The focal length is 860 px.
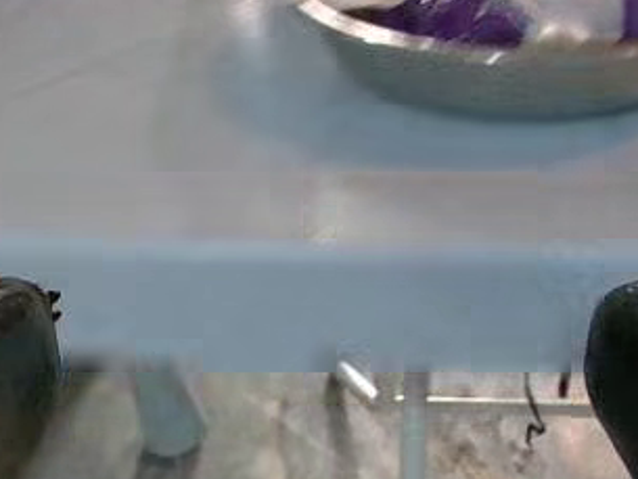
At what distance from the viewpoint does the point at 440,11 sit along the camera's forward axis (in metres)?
0.271

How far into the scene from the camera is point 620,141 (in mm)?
249

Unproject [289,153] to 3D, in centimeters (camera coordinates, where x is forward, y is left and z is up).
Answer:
(26.1, 0.9, 2.6)

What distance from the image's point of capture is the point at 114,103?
1.001 feet

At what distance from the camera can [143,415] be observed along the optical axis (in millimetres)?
1087

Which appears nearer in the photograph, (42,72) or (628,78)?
(628,78)

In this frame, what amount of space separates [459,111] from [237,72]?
9.1 cm

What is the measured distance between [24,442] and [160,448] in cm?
105.5

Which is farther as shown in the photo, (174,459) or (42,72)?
(174,459)

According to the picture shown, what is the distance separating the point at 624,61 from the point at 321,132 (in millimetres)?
90

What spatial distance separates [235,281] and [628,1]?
151 mm

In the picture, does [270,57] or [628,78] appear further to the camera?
[270,57]

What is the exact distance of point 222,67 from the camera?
0.320 m

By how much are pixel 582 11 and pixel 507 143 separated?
49mm

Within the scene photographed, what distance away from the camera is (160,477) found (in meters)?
1.072

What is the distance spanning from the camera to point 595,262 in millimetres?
204

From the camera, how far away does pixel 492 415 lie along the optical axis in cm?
112.3

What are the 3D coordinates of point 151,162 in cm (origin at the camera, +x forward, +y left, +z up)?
(26.5, 5.2, 2.4)

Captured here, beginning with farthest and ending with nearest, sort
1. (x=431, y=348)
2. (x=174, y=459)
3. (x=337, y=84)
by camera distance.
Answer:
(x=174, y=459), (x=337, y=84), (x=431, y=348)

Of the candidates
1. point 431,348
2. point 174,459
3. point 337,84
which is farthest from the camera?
point 174,459

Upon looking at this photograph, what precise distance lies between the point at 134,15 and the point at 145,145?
0.430 ft

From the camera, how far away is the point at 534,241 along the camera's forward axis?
21.4 centimetres

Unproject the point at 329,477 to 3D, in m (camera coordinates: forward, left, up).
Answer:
(1.058, -0.012, -0.299)
